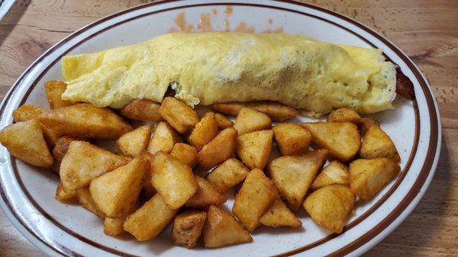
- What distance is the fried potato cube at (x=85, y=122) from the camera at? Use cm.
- 43.6 cm from the camera.
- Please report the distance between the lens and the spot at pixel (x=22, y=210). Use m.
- It's 0.404 m away.
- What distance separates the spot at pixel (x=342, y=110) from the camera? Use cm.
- The camera is 46.1 cm from the spot at pixel (x=342, y=110).
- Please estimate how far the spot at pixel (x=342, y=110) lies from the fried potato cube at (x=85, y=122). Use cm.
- 17.8 cm
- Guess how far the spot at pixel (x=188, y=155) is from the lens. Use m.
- Somewhere near 0.420 m.
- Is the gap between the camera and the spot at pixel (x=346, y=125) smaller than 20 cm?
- No
